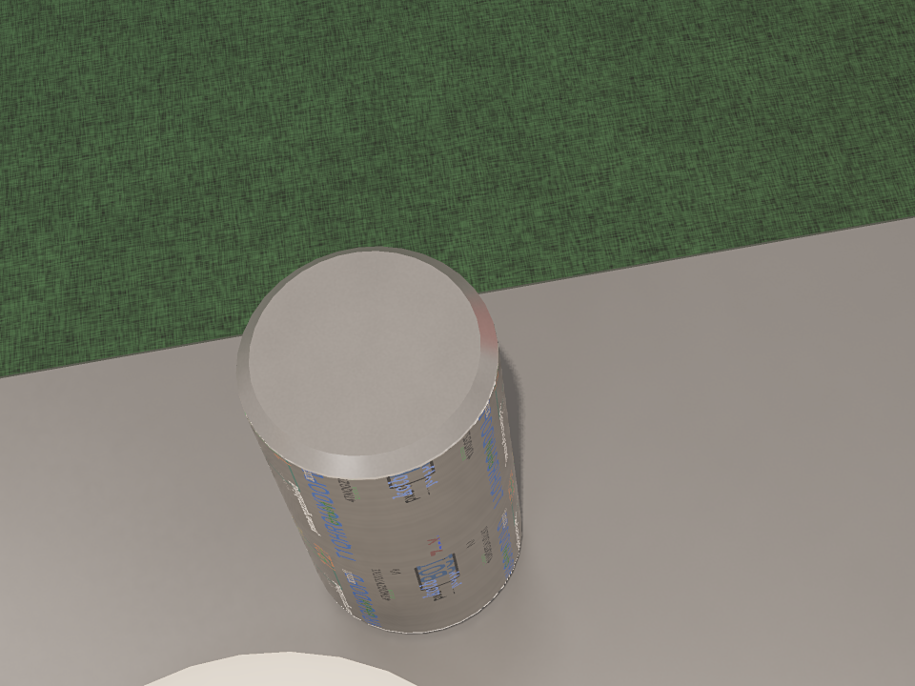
Measured in 3D, the distance from point (415, 612) to the can @ (387, 433) is 10.0 cm.
In this photo, of the can @ (387, 433) and point (566, 285), the one closer to the camera is the can @ (387, 433).
Going straight from point (335, 524) to point (317, 43) covers 110.2 cm.
Measured point to point, point (566, 285) and point (357, 356) are 16.1 cm apart.
From point (404, 308) to point (224, 658) it is 13.7 cm.
